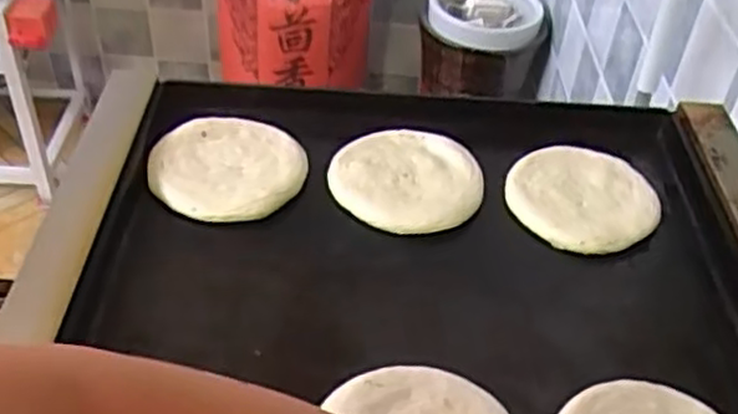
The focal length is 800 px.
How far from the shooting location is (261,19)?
5.843 ft

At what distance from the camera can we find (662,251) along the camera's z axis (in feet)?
2.169

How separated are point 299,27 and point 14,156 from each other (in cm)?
74.1

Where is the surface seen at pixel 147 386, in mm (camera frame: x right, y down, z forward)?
(-90, 73, 325)

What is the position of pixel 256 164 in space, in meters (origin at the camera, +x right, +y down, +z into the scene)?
(-0.095, -0.035, 0.686)

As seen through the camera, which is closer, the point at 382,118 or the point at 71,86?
the point at 382,118

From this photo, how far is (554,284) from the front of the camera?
0.619 meters

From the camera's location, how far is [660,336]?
23.19 inches

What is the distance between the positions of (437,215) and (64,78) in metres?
1.664

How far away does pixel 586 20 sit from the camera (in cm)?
166.2

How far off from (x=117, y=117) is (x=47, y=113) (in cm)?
158.6

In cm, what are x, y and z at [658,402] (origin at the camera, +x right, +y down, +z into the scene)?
(19.0, 12.8, 51.9)

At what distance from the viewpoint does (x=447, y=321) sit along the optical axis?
559 mm

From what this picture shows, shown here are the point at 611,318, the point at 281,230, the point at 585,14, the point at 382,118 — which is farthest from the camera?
the point at 585,14

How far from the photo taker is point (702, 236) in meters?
0.658

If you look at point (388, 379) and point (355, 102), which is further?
point (355, 102)

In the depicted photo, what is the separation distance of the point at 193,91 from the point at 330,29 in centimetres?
113.6

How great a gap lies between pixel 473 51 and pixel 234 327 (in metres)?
1.323

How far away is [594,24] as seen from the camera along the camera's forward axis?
1.620 m

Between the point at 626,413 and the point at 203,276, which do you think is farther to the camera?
the point at 203,276

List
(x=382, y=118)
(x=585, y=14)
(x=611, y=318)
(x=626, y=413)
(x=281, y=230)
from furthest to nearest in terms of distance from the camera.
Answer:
(x=585, y=14) → (x=382, y=118) → (x=281, y=230) → (x=611, y=318) → (x=626, y=413)

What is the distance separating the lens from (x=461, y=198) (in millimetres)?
664

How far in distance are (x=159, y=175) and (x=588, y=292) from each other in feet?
1.172
